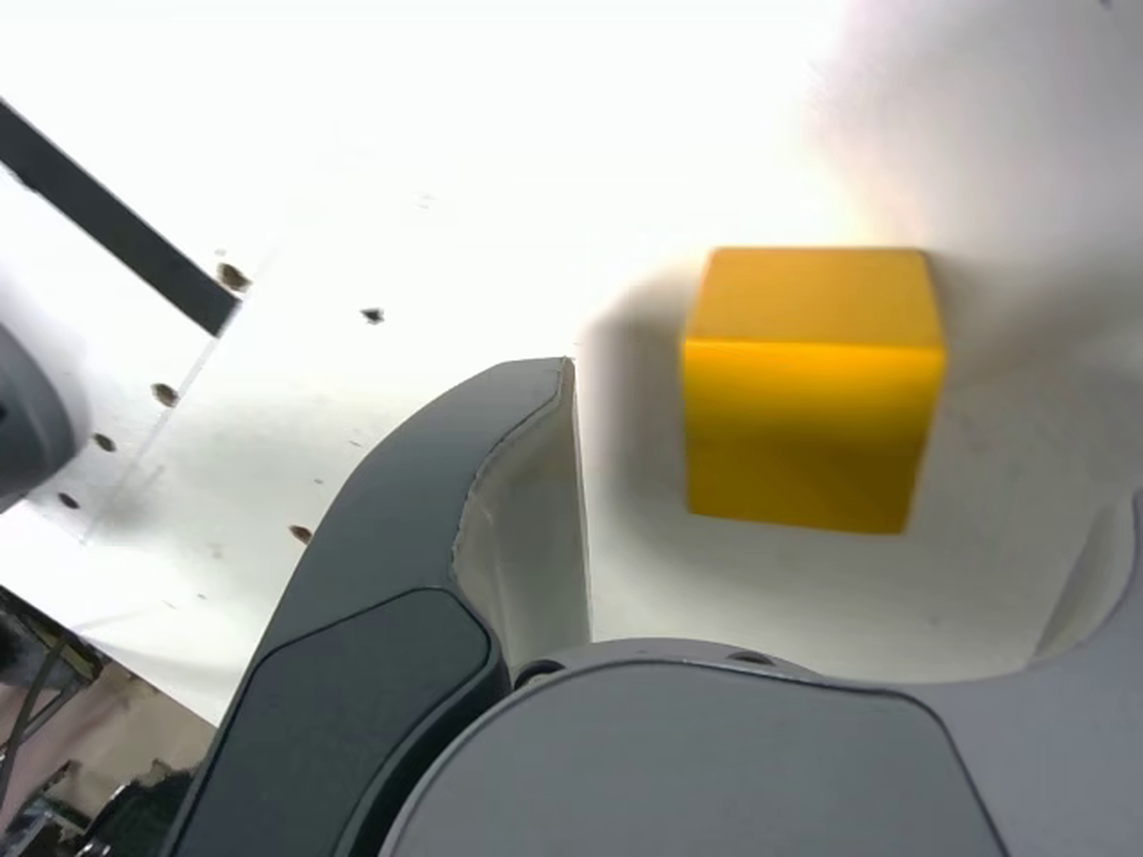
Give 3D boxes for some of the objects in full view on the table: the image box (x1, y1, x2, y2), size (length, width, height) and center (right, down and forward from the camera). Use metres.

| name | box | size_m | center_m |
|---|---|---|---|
| yellow cube | [682, 248, 945, 534] | [0.039, 0.036, 0.044] | [0.045, -0.011, 0.133] |

